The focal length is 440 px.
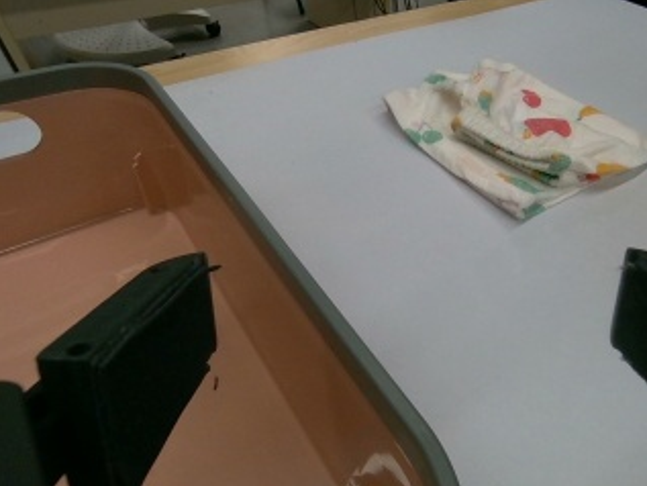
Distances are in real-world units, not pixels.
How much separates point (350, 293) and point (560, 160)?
0.164 m

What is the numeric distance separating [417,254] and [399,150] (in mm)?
104

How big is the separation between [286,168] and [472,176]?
0.128 metres

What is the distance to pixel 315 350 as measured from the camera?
13.5 cm

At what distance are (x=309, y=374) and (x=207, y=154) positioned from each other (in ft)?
0.296

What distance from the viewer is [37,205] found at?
0.252m

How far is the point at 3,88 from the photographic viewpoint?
0.710ft

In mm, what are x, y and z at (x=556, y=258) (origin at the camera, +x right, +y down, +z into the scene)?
(137, 9, 248)

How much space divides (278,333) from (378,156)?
0.624ft

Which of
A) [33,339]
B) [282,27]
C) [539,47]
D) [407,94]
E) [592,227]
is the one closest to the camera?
[33,339]

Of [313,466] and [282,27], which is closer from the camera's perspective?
[313,466]

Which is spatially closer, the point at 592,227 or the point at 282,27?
the point at 592,227

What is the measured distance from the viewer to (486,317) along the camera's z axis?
222mm

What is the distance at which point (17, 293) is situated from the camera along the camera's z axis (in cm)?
23.9

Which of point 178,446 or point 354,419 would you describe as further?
point 178,446

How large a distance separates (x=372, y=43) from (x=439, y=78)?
0.122 m

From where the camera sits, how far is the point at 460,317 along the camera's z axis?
22.3cm

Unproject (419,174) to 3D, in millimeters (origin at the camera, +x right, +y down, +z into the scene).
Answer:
(68, -48, 305)

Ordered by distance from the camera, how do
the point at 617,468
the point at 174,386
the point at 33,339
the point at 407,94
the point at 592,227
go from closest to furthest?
the point at 174,386, the point at 617,468, the point at 33,339, the point at 592,227, the point at 407,94

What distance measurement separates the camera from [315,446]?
0.586ft

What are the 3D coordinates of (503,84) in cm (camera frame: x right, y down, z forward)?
(15.0, -13.2, 35.6)

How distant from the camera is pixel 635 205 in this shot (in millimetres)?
277

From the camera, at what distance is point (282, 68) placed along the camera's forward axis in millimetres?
418
